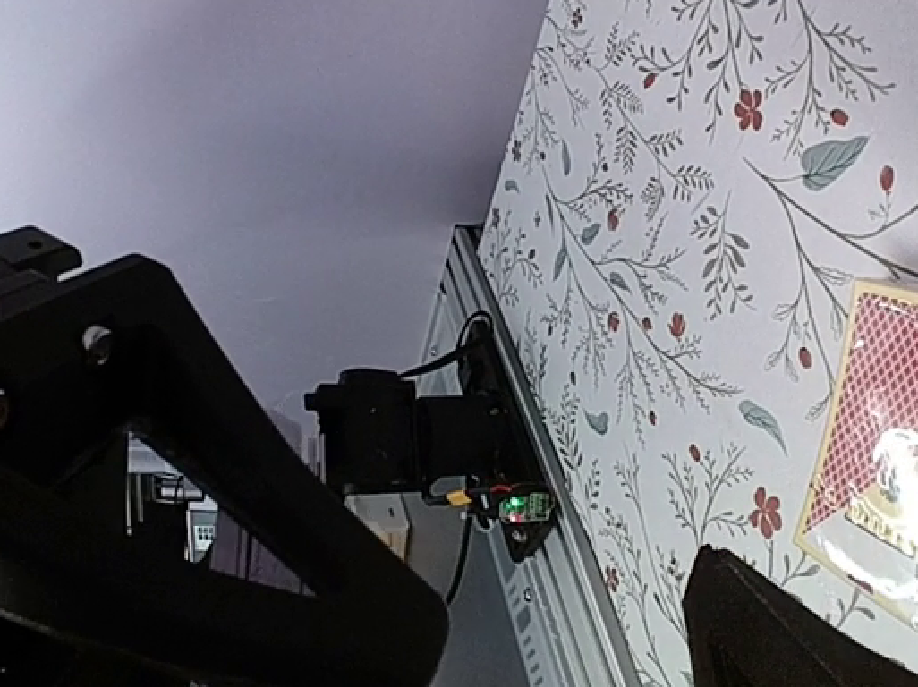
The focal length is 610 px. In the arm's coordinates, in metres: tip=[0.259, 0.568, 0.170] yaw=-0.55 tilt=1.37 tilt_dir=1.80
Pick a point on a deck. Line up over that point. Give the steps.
Deck: at (911, 449)
Where the gripper would land: (904, 505)
Gap right in the image ≈ 0.004 m
Gap up in the image ≈ 0.016 m
Image right, in the arm's axes = (cos(yaw), sin(yaw)) = (cos(-0.55), sin(-0.55)) = (0.853, -0.523)
Image up, in the arm's axes = (-sin(yaw), cos(yaw)) = (0.523, 0.853)
Move = gap right * image right + gap up * image up = 0.004 * (0.853, -0.523) + 0.016 * (0.523, 0.853) = (0.012, 0.012) m
Goal = tip + move = (0.259, 0.568) + (0.012, 0.012) = (0.271, 0.580) m
Length of the move = sqrt(0.012^2 + 0.012^2) = 0.017 m
Lined up before moving (within 0.02 m)? 0.017 < 0.02, so yes
